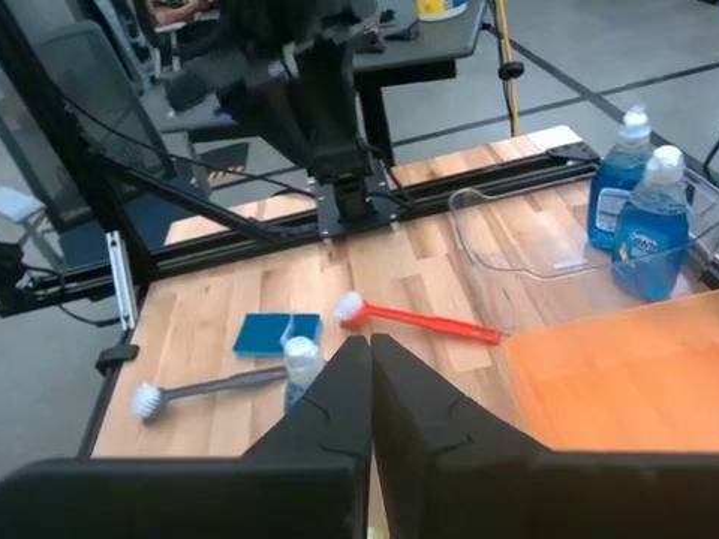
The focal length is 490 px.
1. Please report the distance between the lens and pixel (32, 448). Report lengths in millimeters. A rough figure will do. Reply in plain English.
The z-distance from the camera to pixel (32, 448) is 1620 millimeters.
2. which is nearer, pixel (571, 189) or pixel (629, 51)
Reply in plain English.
When pixel (571, 189) and pixel (629, 51) are compared by distance to the camera, the closer is pixel (571, 189).
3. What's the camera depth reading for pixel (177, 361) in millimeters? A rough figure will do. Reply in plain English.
The range from the camera to pixel (177, 361) is 632 millimeters.
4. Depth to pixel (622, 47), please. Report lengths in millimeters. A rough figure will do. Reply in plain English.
From the viewpoint of this photo, pixel (622, 47) is 3344 millimeters away.
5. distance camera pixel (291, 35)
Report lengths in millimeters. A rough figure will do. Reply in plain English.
Measured from the camera, pixel (291, 35) is 338 millimeters away.
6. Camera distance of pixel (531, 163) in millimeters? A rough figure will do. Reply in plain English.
Pixel (531, 163) lies at roughly 808 millimeters from the camera.
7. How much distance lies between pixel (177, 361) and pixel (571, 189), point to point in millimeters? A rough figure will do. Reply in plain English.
In the real scene, pixel (177, 361) and pixel (571, 189) are separated by 624 millimeters, point to point.
